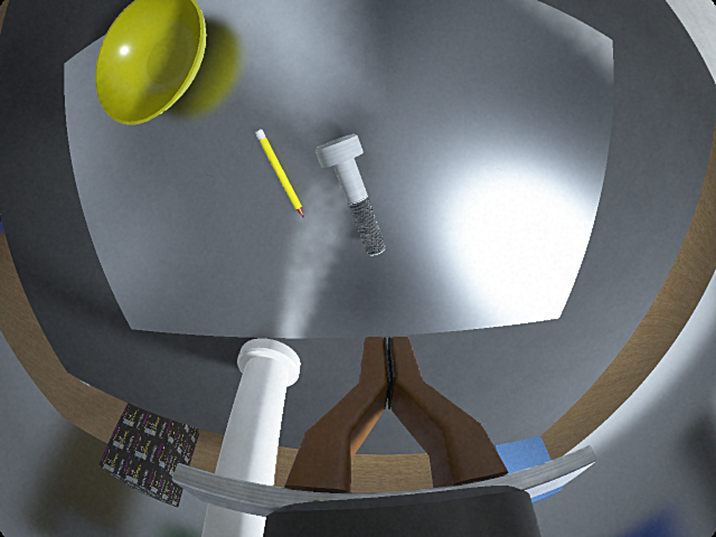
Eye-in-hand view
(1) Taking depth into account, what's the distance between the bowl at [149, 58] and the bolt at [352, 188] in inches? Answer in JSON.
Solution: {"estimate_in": 10.3}
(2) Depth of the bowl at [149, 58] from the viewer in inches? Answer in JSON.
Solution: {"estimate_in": 6.4}
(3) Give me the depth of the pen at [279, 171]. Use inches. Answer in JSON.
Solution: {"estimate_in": 9.3}
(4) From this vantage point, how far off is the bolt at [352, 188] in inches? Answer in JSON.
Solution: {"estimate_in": 9.0}
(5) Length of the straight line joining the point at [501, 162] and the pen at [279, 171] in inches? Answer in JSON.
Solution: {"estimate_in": 8.7}
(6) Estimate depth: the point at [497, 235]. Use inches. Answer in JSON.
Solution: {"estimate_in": 11.2}
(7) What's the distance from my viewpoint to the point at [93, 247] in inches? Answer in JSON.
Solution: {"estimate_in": 10.5}
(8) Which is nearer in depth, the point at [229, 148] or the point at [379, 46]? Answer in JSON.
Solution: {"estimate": "point at [379, 46]"}
